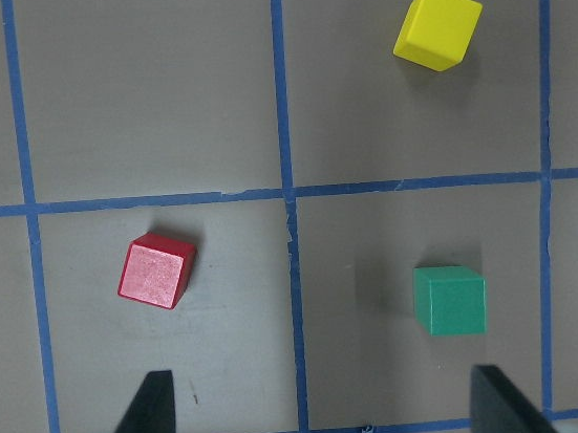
Which side of the yellow cube at [442, 18] would you tap to send it toward the middle of the picture, left or right? right
If the image is revealed gradually from the bottom up, which of the yellow cube at [442, 18] or the red block at [157, 265] appears first? the red block
If the red block at [157, 265] is towed to the left on screen, is it being pulled toward the yellow cube at [442, 18]? no
Cropping slivers off the image's upper edge, which object is lost sooner, the yellow cube at [442, 18] or the red block at [157, 265]? the yellow cube
If this photo were printed as a transparency, would the green cube at [449, 294] appear on the right or left when viewed face-down? left
Someone behind the camera has a finger on the red block at [157, 265]. Should I tell them to slide it left or right to reach the green cube at [449, 294]? right
